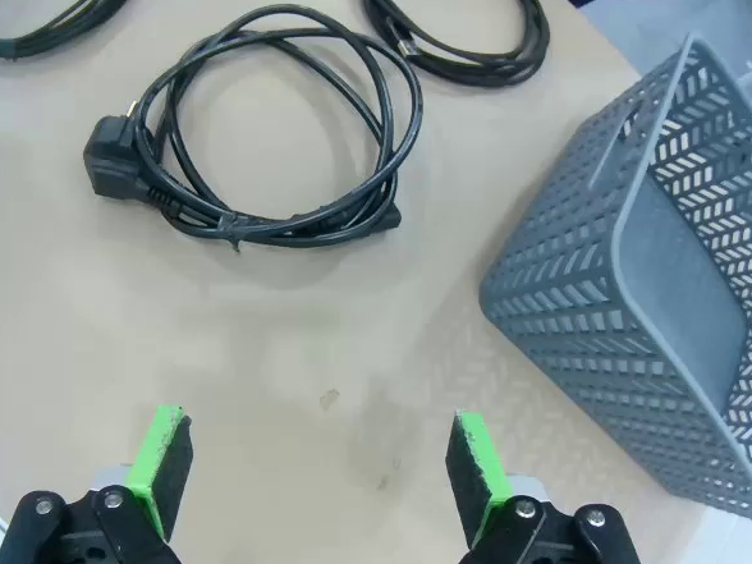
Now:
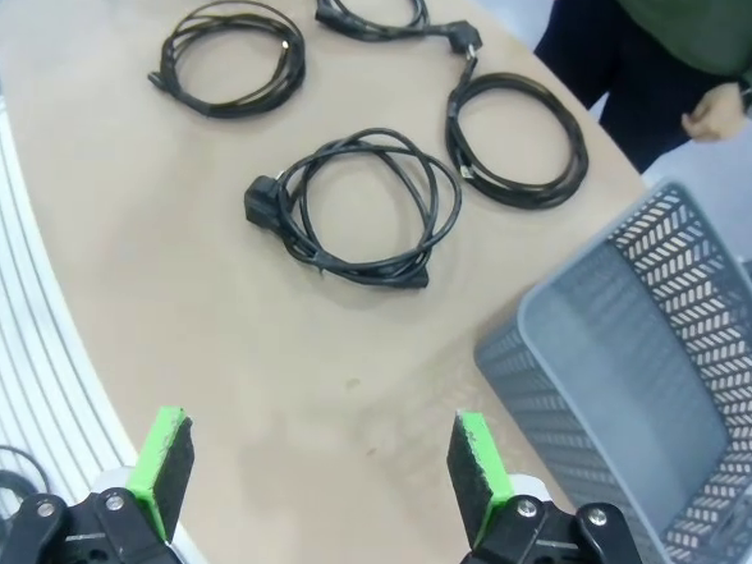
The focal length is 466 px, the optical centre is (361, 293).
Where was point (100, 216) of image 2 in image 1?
out of view
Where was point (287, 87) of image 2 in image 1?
out of view
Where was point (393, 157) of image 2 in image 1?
[297, 45]
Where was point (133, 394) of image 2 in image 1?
hidden
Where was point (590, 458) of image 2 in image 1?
[690, 422]
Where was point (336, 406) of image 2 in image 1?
[316, 437]
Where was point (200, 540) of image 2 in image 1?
out of view
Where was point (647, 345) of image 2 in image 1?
[663, 238]
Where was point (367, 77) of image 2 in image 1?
out of view
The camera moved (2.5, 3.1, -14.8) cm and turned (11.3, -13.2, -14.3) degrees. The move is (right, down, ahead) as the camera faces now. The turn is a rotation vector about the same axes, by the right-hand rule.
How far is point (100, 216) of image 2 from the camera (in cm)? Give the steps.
Match in image 1: out of view, so can't triangulate
Estimated depth ≈ 40.3 cm
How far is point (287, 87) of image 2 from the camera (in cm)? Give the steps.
Match in image 1: out of view, so can't triangulate
Estimated depth ≈ 43.6 cm
